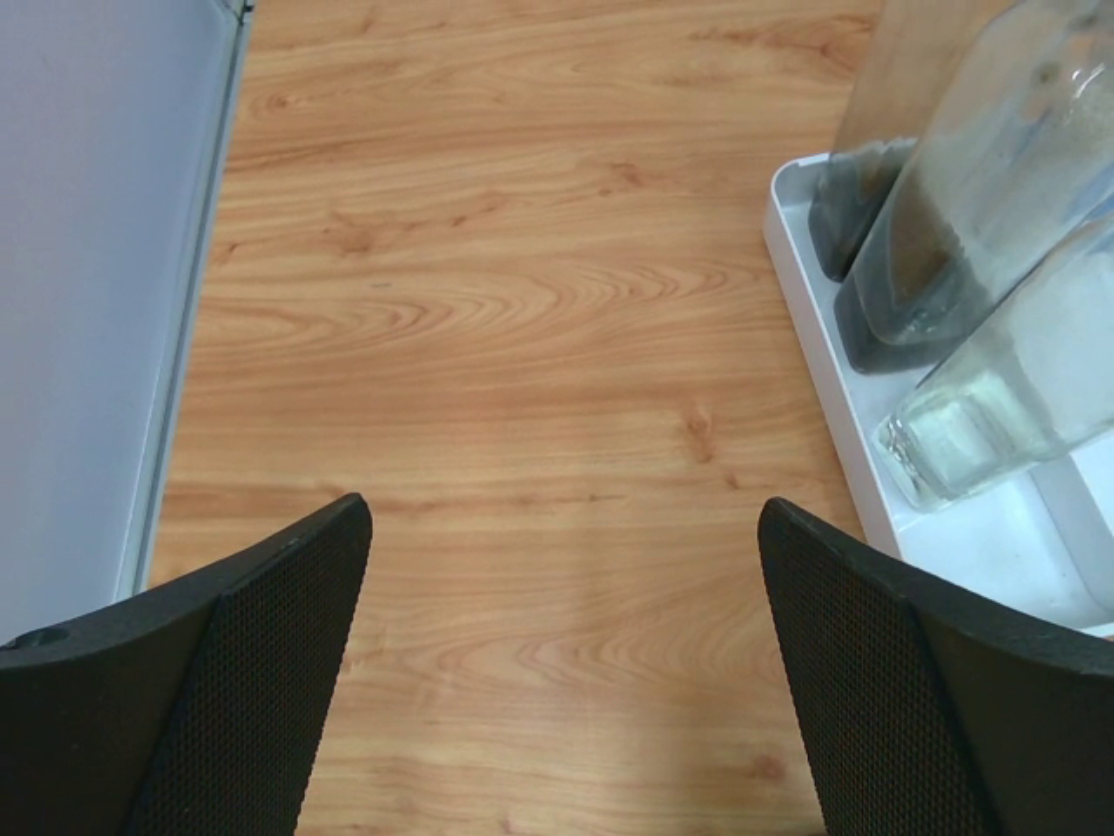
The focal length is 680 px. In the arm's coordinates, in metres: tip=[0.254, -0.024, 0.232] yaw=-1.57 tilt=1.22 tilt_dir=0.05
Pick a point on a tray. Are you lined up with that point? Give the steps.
Tray: pixel (1027, 544)
Going straight down, the gripper lands at: (625, 607)
Offset right in the image ≈ 0.203 m
Offset up in the image ≈ 0.029 m
Image right, in the arm's axes = (cos(yaw), sin(yaw)) = (cos(-1.57), sin(-1.57)) = (0.001, -1.000)
Image up, in the arm's axes = (-sin(yaw), cos(yaw)) = (1.000, 0.001)
Move = offset right × image right + offset up × image up = 0.203 × (0.001, -1.000) + 0.029 × (1.000, 0.001) = (0.029, -0.203) m
Goal = tip + move = (0.254, -0.024) + (0.029, -0.203) = (0.283, -0.227) m
Length of the move = √(0.029² + (-0.203)²) = 0.205 m
Lined up (within 0.02 m)? 0.205 ≥ 0.02, so no
